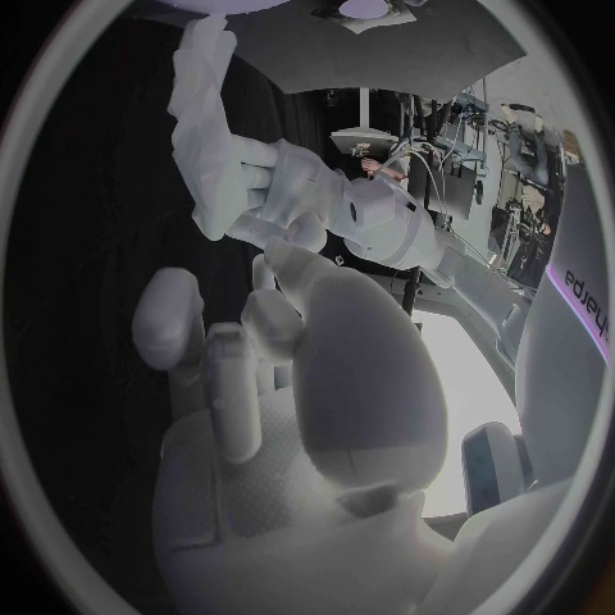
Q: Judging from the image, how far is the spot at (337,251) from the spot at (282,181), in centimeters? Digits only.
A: 277.8
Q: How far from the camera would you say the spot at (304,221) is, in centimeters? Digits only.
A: 17.4
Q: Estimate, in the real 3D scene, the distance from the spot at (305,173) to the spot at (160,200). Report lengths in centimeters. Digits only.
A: 58.0
